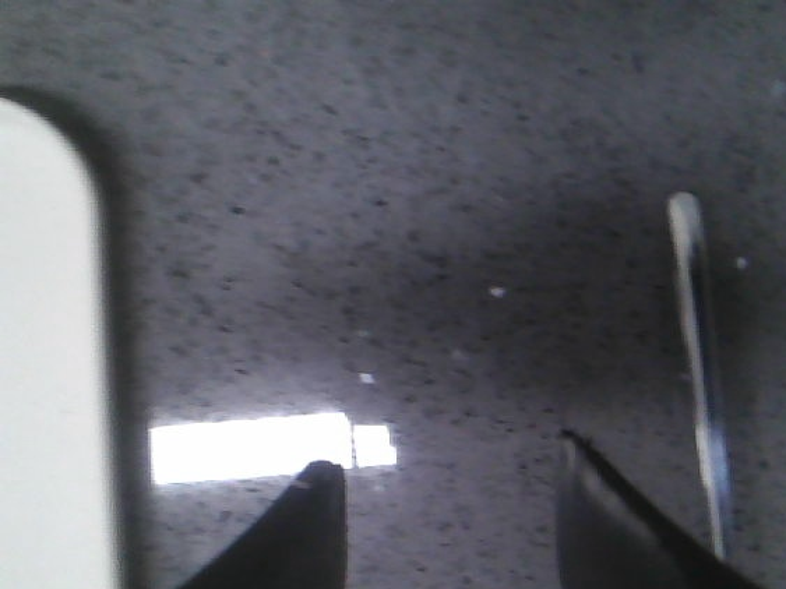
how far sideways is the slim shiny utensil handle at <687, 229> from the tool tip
67mm right
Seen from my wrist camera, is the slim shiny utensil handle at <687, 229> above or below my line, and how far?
25mm up
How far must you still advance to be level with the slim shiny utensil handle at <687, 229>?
99mm
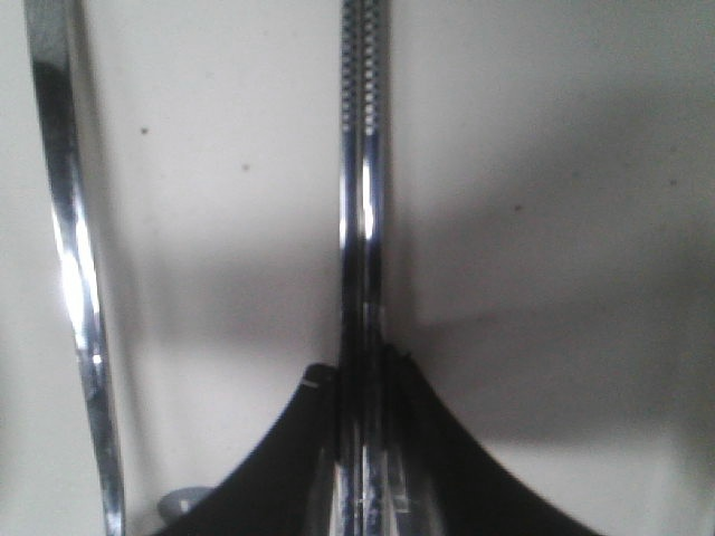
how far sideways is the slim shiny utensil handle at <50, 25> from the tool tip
61mm left
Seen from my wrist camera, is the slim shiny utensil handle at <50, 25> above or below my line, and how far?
75mm up
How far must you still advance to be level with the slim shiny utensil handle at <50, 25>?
15mm
